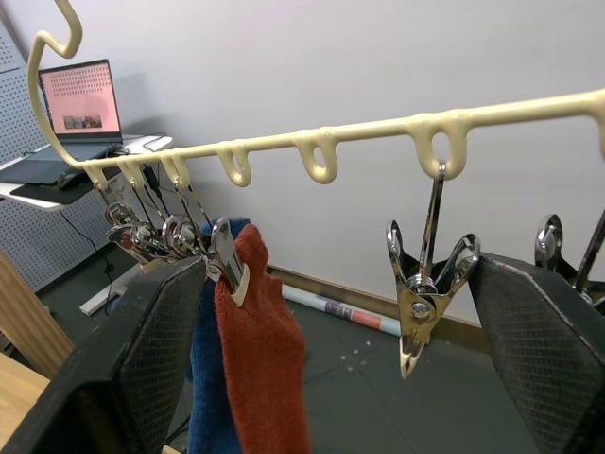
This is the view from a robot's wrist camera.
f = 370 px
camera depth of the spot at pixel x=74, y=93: 43.1 inches
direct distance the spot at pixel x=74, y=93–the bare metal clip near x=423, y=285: 50.7 inches
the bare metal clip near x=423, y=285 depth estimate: 4.4 inches
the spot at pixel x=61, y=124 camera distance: 45.4 inches
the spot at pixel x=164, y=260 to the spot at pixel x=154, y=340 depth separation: 3.2 inches
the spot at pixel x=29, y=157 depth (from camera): 43.8 inches
